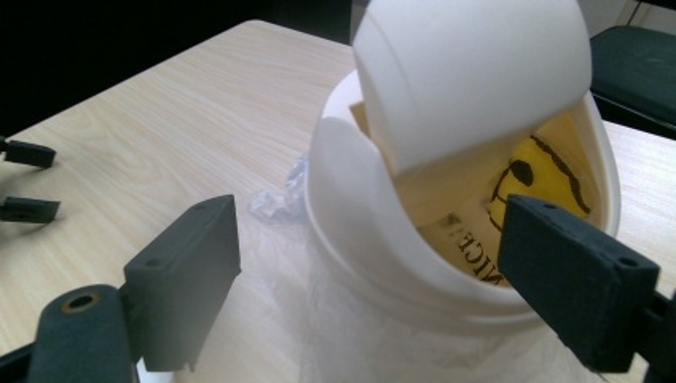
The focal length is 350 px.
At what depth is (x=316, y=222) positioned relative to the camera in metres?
0.145

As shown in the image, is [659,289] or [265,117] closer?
[659,289]

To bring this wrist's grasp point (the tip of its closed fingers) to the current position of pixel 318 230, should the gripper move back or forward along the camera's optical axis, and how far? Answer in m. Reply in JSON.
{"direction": "forward", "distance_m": 0.032}

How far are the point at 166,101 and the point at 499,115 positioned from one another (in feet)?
1.555

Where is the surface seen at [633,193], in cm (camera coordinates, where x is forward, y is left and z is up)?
(31.4, -27.1, -0.3)

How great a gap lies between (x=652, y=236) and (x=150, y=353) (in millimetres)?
366

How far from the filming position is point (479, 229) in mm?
272

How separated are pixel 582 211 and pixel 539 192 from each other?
0.128 ft

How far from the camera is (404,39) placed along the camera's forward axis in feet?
0.342

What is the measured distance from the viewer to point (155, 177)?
14.63 inches

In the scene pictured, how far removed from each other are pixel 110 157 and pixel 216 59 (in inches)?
9.12

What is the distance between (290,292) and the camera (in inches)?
10.69

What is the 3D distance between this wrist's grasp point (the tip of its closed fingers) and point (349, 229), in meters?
0.014

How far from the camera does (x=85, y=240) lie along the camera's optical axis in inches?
12.68

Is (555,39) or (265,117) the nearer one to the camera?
(555,39)

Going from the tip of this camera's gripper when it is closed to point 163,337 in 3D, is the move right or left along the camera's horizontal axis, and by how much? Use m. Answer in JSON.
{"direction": "left", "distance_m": 0.043}

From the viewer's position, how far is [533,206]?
8.7 centimetres

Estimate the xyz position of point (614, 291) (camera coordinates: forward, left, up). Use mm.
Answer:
(63, -51, -18)

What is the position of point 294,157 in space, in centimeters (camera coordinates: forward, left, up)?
(37.7, 4.7, 3.7)

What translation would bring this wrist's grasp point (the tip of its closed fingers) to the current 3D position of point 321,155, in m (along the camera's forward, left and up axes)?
(0.020, 0.015, 0.020)

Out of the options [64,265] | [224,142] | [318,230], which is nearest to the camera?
[318,230]

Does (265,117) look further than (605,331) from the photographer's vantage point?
Yes

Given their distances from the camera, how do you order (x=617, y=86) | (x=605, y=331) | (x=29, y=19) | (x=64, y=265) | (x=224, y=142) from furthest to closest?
(x=617, y=86) > (x=29, y=19) > (x=224, y=142) > (x=64, y=265) > (x=605, y=331)

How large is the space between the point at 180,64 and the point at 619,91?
0.915 meters

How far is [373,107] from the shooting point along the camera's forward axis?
0.110m

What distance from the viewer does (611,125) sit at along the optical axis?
381 mm

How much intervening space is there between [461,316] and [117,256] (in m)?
0.304
